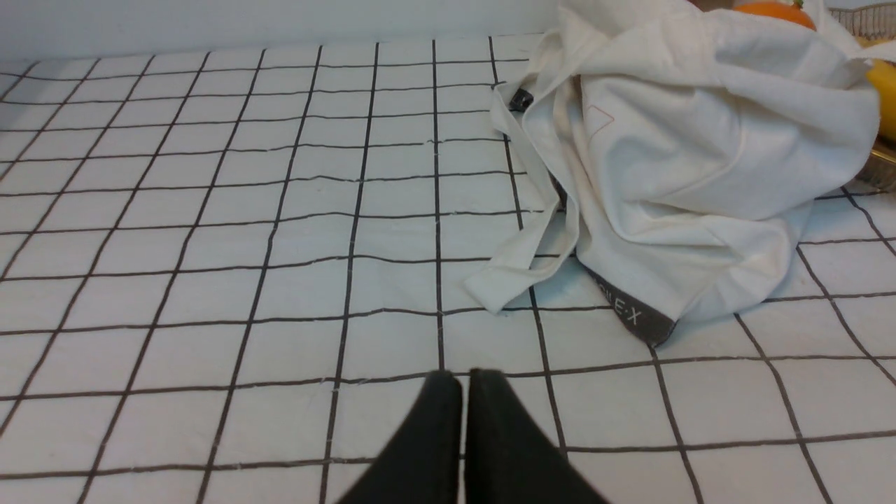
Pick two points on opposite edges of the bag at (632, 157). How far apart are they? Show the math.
Actual size ≈ 18.3 cm
Edge pixels: (510, 139), (837, 188)
Apparent size = √((837 - 510)² + (188 - 139)²) = 331 px
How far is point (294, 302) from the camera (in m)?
0.320
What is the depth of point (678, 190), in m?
0.318
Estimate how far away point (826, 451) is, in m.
0.255
